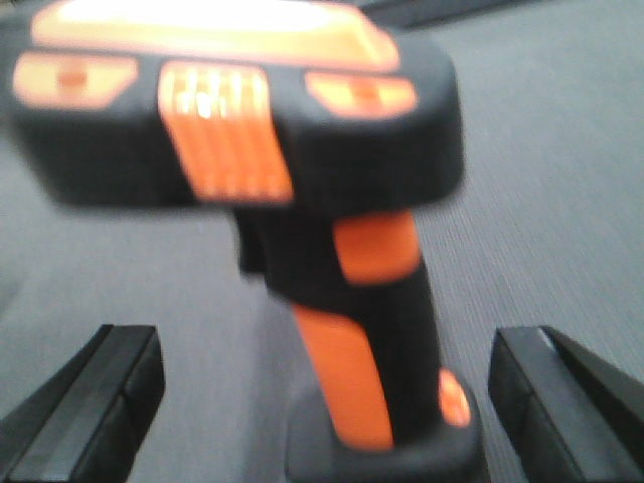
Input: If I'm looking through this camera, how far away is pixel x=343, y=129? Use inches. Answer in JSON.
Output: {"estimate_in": 4.0}
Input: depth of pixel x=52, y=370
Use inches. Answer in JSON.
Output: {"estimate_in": 11.2}
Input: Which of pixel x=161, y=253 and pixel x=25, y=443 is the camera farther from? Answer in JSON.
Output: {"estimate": "pixel x=161, y=253"}
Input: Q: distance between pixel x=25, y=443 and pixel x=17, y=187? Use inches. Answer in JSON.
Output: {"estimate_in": 20.2}
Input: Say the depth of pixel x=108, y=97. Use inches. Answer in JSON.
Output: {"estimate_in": 3.9}
